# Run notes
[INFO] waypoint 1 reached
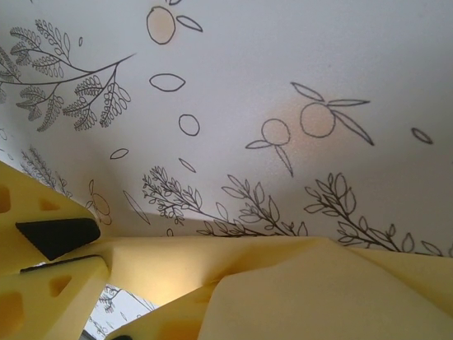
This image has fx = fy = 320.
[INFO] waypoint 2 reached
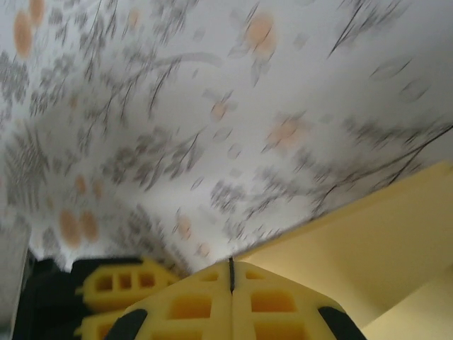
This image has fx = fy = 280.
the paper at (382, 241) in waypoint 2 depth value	10.2 centimeters
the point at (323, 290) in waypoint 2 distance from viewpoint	11.7 centimeters
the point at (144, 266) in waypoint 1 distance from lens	9.9 centimeters
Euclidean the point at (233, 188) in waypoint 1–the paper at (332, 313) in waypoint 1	3.5 centimeters
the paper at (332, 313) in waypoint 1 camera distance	5.4 centimeters
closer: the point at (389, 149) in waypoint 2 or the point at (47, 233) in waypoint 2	the point at (389, 149) in waypoint 2
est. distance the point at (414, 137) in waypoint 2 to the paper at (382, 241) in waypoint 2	3.9 centimeters
